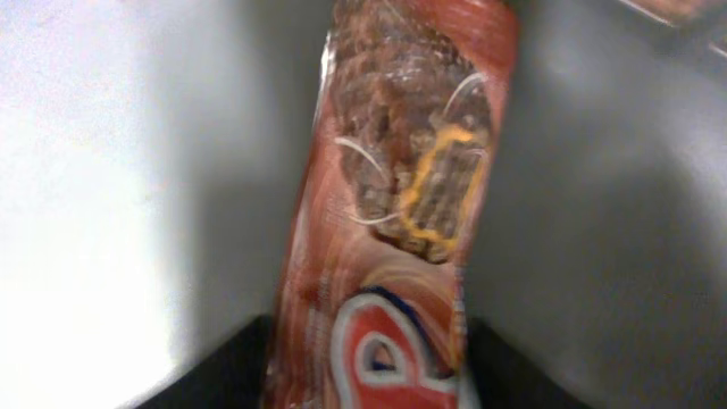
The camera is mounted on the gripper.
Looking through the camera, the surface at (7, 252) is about 10 centimeters away.
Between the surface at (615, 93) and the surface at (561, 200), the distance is 3 centimeters.
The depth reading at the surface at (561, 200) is 10 centimeters.
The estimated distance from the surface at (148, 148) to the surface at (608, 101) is 12 centimeters.
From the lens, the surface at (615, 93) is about 10 centimeters away.
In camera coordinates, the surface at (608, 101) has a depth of 10 centimeters.
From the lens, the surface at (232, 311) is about 10 centimeters away.
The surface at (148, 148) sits 10 centimeters from the camera.
